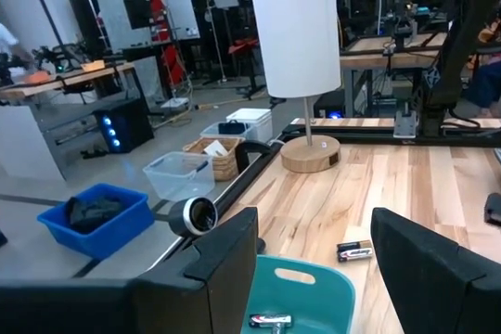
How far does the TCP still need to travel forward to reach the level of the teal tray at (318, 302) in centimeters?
16.2 centimetres

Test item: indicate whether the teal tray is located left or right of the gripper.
right

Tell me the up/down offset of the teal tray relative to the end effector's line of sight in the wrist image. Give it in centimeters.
19.2 centimetres down

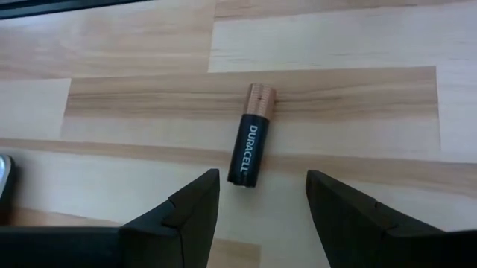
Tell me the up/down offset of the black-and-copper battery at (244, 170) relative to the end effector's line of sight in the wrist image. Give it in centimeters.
0.5 centimetres up

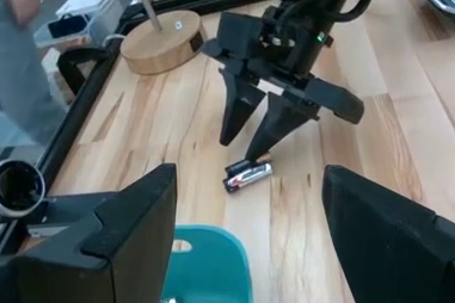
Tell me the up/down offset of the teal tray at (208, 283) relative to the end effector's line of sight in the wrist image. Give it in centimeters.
16.7 centimetres down

